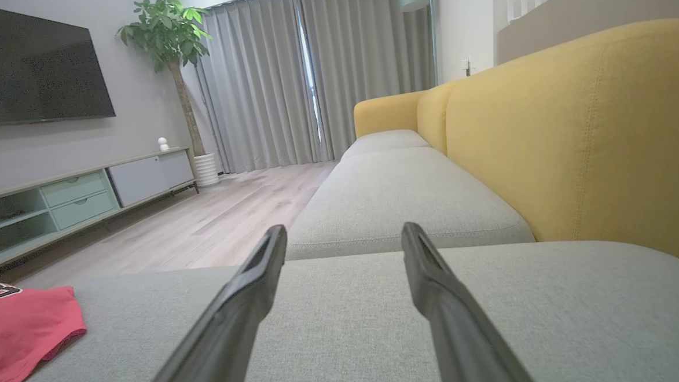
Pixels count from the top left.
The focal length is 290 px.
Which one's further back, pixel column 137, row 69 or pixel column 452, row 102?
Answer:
Pixel column 137, row 69.
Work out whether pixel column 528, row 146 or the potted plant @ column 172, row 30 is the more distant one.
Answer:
The potted plant @ column 172, row 30.
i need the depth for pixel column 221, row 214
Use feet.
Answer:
Approx. 7ft.
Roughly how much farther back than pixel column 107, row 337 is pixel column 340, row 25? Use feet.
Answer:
Approx. 10ft.
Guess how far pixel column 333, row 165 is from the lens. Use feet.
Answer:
Approx. 11ft.
